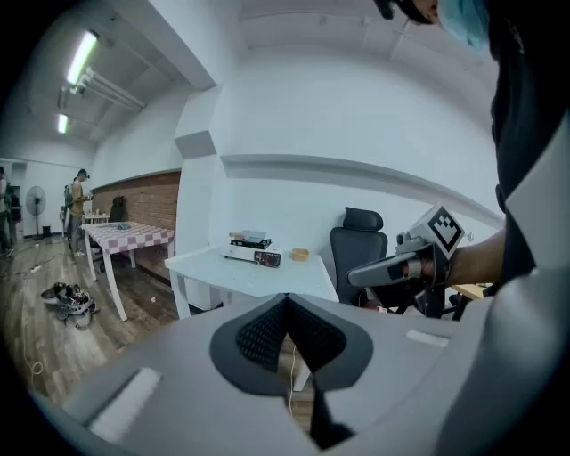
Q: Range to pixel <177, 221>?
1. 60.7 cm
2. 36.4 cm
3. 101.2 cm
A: 3
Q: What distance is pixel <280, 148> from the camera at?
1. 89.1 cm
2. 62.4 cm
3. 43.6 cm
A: 1
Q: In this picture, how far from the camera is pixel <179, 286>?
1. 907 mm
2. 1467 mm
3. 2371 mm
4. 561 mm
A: 4
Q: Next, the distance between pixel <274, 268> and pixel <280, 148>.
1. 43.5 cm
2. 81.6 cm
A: 2
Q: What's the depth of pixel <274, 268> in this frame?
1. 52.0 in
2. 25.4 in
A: 2
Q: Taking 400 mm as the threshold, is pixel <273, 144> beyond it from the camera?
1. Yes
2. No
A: 1
